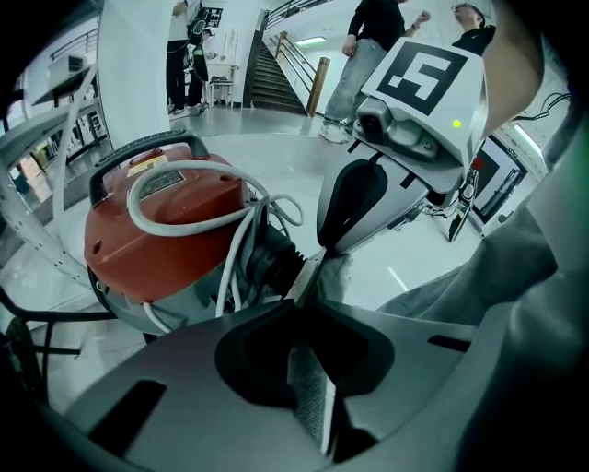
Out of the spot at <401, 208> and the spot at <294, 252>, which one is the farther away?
the spot at <294, 252>
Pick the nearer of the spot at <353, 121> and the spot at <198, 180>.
the spot at <198, 180>
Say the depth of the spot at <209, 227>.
9.4 cm
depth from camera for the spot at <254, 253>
13.2 cm
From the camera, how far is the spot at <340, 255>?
13.7 cm
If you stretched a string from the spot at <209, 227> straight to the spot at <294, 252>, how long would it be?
8.9 cm
